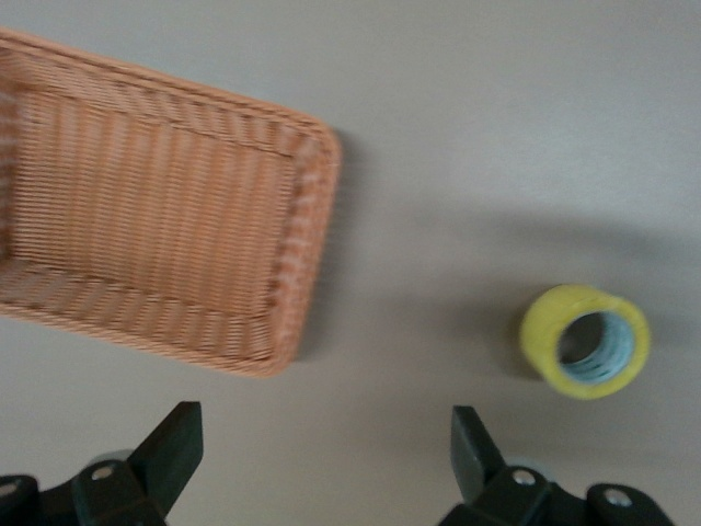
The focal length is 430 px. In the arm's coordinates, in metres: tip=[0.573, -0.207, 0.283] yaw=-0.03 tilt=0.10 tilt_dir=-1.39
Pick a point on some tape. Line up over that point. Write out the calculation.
Tape: pixel (602, 373)
Spot straight below the gripper: (338, 277)
Offset right in the image ~ 0.273 m
Offset up in the image ~ -0.102 m
Image right, in the arm's axes = (cos(yaw), sin(yaw)) = (cos(-0.03), sin(-0.03)) = (1.000, -0.030)
Image up, in the arm's axes = (-sin(yaw), cos(yaw)) = (0.030, 1.000)
Move = offset right * image right + offset up * image up = 0.273 * (1.000, -0.030) + (-0.102) * (0.030, 1.000) = (0.270, -0.110) m
Goal = tip + move = (0.573, -0.207) + (0.270, -0.110) = (0.843, -0.317) m
Length of the move = sqrt(0.270**2 + (-0.110)**2) = 0.292 m
Lined up before the move (within 0.02 m)? 0.292 >= 0.02, so no
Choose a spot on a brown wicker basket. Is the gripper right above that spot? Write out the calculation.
Brown wicker basket: pixel (167, 199)
Spot straight below the gripper: (338, 277)
Offset right in the image ~ -0.169 m
Offset up in the image ~ 0.085 m
Image right, in the arm's axes = (cos(yaw), sin(yaw)) = (cos(-0.03), sin(-0.03)) = (1.000, -0.030)
Image up, in the arm's axes = (-sin(yaw), cos(yaw)) = (0.030, 1.000)
Move = offset right * image right + offset up * image up = -0.169 * (1.000, -0.030) + 0.085 * (0.030, 1.000) = (-0.166, 0.090) m
Goal = tip + move = (0.573, -0.207) + (-0.166, 0.090) = (0.407, -0.117) m
Length of the move = sqrt((-0.166)**2 + 0.090**2) = 0.189 m
Lined up (within 0.02 m)? 0.189 >= 0.02, so no
